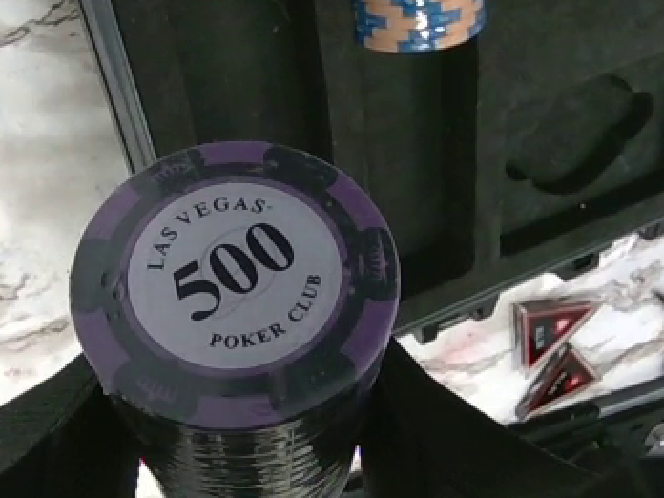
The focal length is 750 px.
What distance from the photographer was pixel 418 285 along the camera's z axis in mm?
289

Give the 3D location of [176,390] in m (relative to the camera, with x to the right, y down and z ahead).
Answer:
(-0.018, 0.016, 0.085)

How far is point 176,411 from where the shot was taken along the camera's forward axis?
0.275 ft

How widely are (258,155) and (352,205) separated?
1.5cm

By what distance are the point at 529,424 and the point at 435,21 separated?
16.68 inches

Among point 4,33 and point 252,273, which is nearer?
point 252,273

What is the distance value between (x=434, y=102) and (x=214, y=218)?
18.2 cm

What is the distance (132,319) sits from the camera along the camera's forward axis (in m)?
0.088

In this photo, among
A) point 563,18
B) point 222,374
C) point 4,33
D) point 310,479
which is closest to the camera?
point 222,374

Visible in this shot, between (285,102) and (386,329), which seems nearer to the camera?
(386,329)

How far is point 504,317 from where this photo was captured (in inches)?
17.75

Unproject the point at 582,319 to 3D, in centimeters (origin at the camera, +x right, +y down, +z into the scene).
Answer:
(15.6, 4.4, 47.8)

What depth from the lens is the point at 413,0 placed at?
0.197m

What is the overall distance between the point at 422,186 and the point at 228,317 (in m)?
0.202

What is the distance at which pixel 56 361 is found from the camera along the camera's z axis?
0.311m

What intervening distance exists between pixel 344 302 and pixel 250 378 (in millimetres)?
14

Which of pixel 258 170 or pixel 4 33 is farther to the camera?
pixel 4 33

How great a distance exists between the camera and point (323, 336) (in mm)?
88

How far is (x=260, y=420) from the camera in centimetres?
8.4

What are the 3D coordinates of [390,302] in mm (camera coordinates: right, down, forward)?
(7, 6, 91)

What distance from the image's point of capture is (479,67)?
9.35 inches

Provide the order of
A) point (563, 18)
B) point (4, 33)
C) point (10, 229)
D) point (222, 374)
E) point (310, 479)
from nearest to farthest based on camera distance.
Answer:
point (222, 374)
point (310, 479)
point (4, 33)
point (563, 18)
point (10, 229)

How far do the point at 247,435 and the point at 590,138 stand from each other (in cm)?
26.4
